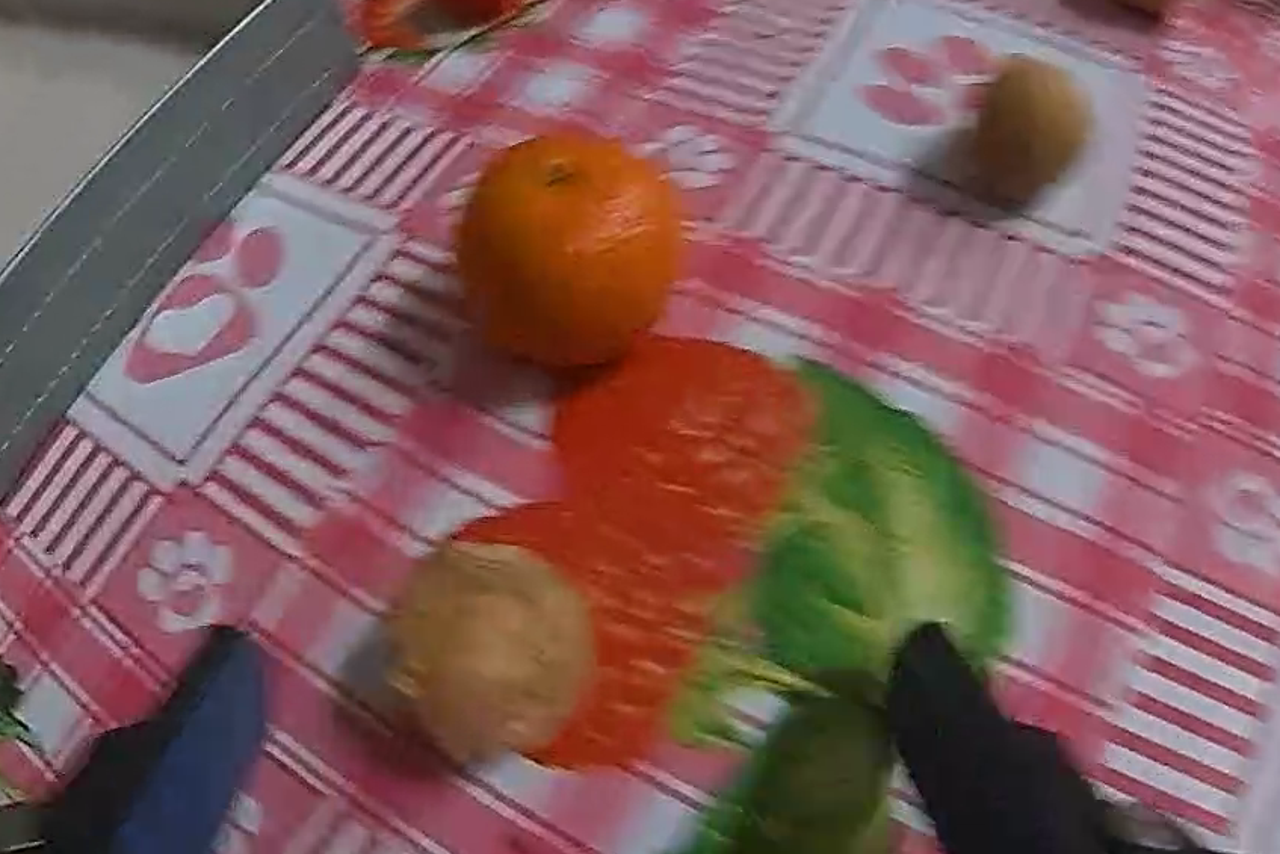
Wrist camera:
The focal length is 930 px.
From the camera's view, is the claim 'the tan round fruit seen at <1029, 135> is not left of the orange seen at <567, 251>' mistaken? no
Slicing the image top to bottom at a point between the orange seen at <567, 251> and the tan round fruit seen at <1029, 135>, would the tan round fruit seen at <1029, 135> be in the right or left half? right
